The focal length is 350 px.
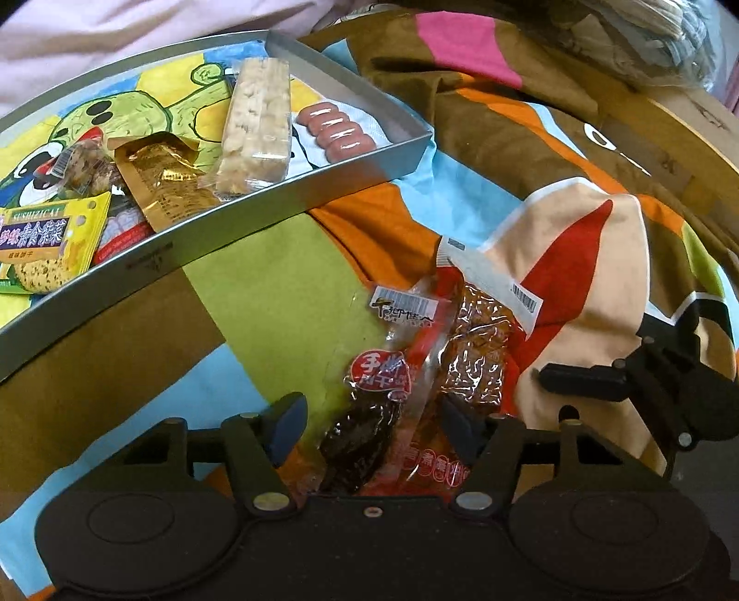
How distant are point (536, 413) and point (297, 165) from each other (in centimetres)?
20.3

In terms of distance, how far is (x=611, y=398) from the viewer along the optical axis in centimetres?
15.1

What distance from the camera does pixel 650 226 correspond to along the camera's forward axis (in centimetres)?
20.0

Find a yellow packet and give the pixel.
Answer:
[42,249]

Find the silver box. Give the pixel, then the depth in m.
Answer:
(277,203), 0.161 m

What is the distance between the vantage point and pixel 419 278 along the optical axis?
20.3cm

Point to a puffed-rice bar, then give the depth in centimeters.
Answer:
(258, 124), 15.5 centimeters

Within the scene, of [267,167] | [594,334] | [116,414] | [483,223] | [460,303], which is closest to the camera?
[116,414]

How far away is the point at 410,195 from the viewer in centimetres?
22.3

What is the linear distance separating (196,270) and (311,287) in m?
0.06

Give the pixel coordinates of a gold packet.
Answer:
(162,184)

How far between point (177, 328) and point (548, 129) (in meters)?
0.34

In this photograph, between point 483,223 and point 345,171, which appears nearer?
point 345,171

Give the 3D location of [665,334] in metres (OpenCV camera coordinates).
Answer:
(0.206, 0.011, 0.179)

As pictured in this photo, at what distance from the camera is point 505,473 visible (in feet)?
0.23

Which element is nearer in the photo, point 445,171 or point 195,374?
point 195,374

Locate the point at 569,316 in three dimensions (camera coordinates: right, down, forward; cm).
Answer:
(13.0, -0.1, 20.3)

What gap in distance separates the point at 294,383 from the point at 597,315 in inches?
7.58

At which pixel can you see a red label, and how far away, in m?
[380, 371], 0.158 m

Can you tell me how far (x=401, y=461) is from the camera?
0.472 feet

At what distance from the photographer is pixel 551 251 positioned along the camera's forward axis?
0.718ft

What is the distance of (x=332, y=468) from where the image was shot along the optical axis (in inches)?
5.68
